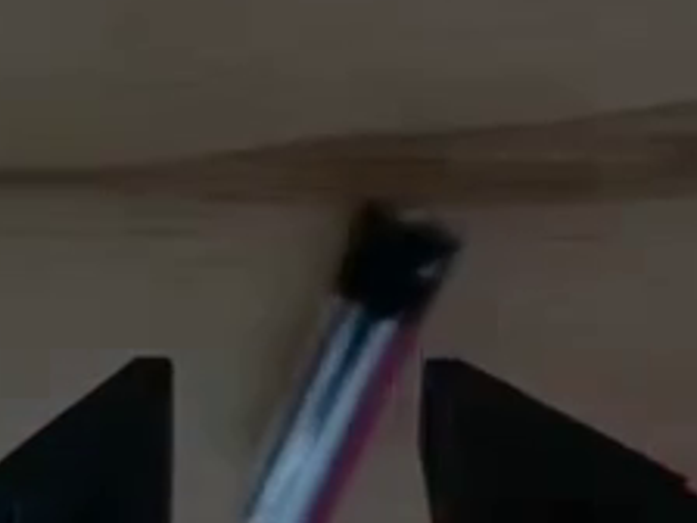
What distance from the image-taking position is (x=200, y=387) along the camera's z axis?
6.02 inches

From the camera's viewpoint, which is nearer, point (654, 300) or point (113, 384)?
point (113, 384)

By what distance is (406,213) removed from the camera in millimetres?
148

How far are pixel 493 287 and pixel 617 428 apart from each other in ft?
0.101

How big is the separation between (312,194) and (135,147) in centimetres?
2.6

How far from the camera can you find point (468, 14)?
140 mm

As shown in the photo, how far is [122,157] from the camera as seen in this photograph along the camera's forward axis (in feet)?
0.463

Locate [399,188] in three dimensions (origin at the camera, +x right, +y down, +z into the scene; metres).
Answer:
(0.007, -0.011, 0.147)

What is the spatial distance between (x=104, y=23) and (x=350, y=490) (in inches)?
3.15

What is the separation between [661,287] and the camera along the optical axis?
15.6 centimetres

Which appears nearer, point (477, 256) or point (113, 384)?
point (113, 384)

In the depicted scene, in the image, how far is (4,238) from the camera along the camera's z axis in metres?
0.143

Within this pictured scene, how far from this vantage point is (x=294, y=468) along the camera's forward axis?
0.482 feet

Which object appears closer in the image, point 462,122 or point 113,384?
point 113,384

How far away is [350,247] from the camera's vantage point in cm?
14.8

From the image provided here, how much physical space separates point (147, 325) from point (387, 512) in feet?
0.159

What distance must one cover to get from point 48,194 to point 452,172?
58 millimetres

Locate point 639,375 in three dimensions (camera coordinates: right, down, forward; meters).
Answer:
(0.043, 0.017, 0.160)

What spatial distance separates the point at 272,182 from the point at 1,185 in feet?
0.128

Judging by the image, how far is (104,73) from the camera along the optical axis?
0.450 feet

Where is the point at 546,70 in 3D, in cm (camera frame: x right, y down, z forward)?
(2.7, -2.7, 14.4)
